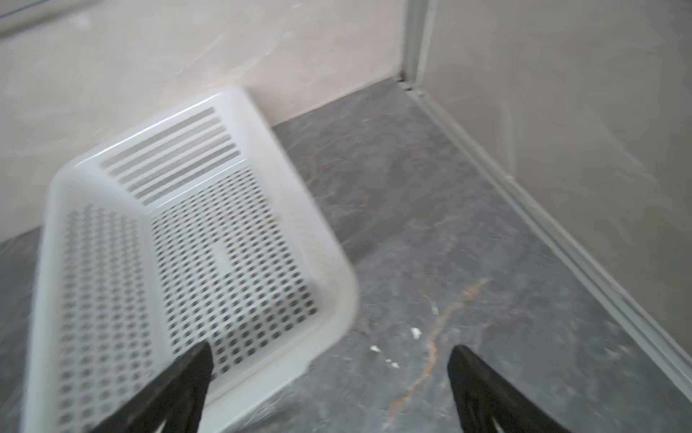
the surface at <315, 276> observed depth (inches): 11.9
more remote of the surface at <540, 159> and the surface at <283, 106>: surface at <283, 106>
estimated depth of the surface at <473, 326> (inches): 10.1
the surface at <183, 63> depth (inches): 13.0
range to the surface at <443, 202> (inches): 12.7
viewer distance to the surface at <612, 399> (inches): 8.5
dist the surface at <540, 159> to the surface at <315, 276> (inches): 12.3
